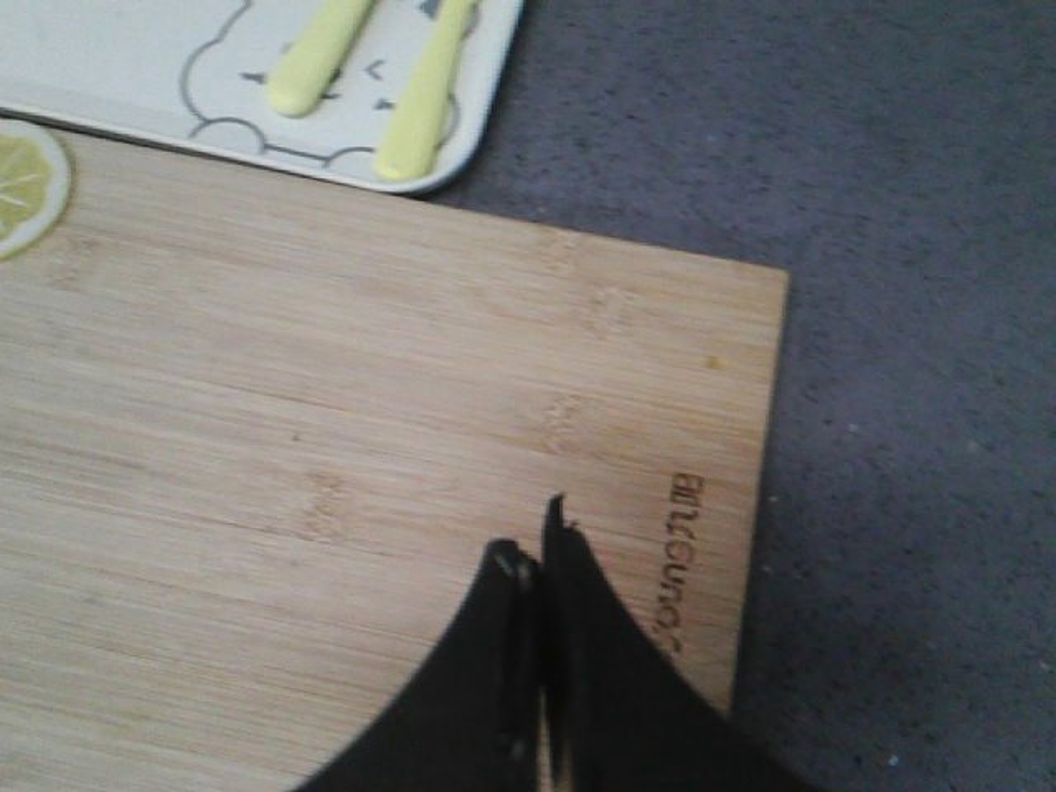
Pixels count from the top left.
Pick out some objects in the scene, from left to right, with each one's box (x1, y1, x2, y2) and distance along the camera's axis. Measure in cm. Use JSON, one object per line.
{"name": "wooden cutting board", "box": [0, 135, 785, 792], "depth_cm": 27.7}
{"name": "white tray", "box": [0, 0, 523, 193], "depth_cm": 33.5}
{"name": "yellow plastic utensil", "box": [266, 0, 375, 117], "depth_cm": 32.8}
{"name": "yellow plastic utensil", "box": [375, 0, 478, 182], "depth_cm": 31.9}

